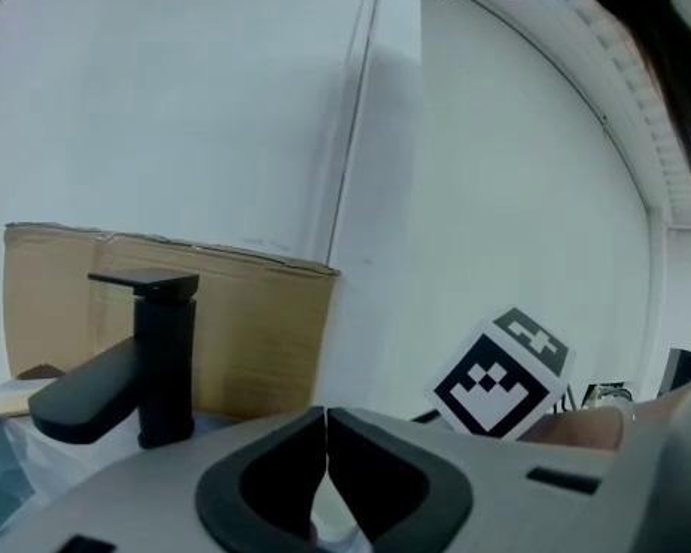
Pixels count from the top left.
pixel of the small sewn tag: Can't see any small sewn tag.
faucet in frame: Yes.
